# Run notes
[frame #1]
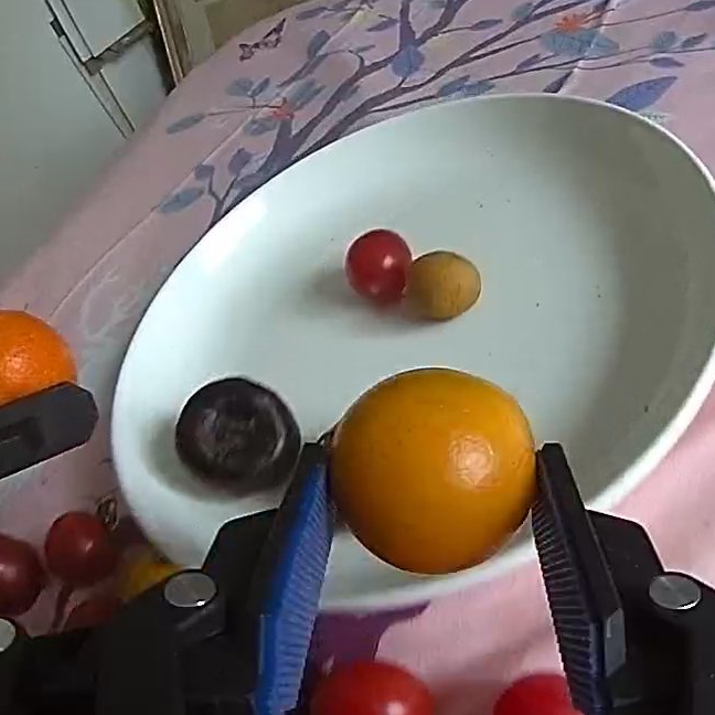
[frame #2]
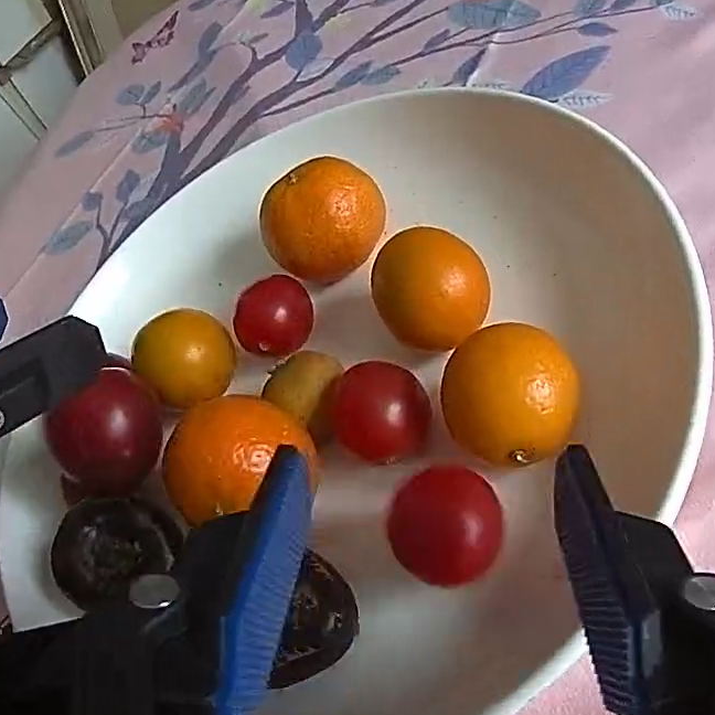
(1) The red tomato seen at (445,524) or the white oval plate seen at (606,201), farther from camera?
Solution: white oval plate
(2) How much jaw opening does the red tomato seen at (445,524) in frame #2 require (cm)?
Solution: 2.8
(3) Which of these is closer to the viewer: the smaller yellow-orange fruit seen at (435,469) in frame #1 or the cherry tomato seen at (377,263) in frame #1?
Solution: smaller yellow-orange fruit
